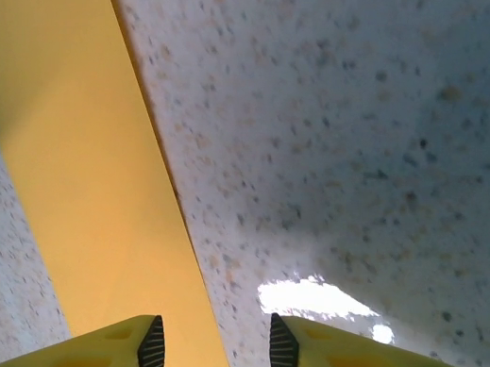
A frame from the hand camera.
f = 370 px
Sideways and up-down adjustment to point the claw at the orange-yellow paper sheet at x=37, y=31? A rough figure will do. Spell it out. left three inches; up three inches
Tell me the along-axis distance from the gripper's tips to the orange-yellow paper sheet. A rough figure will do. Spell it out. four inches
